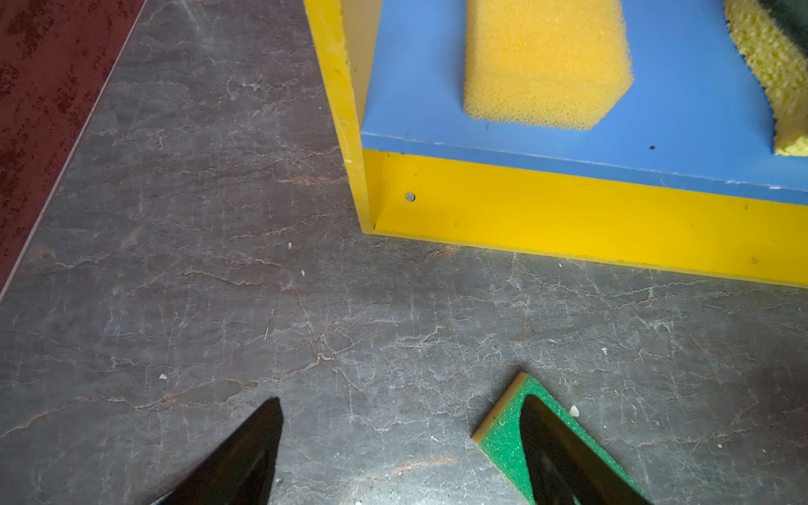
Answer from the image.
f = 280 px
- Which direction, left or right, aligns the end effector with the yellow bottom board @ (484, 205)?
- right
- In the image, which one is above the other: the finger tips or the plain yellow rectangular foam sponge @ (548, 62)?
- The plain yellow rectangular foam sponge @ (548, 62) appears above the finger tips in the image.
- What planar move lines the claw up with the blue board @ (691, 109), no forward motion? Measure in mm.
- Just 157 mm right and 82 mm up.
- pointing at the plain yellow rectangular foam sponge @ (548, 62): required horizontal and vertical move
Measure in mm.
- Approximately 64 mm right and 101 mm up.
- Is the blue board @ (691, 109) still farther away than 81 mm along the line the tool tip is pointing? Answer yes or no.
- Yes.
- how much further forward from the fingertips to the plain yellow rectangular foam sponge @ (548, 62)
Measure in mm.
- 82 mm along the approach axis.
